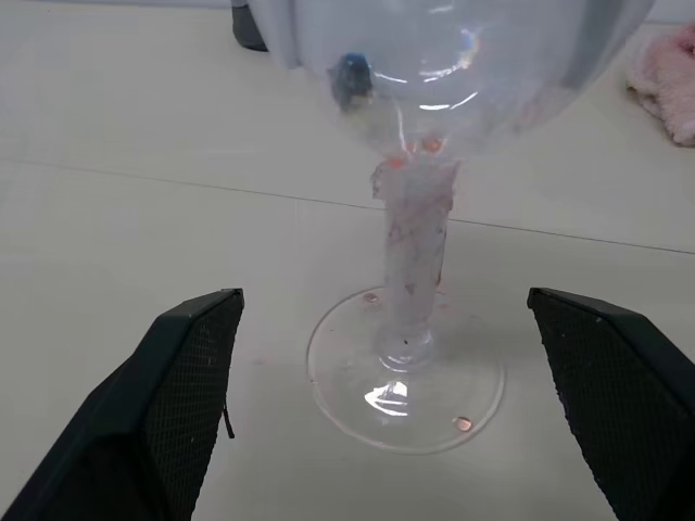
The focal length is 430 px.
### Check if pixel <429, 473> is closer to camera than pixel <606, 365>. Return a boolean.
false

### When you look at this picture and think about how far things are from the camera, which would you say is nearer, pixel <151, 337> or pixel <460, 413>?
pixel <151, 337>

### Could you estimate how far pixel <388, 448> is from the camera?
15 cm

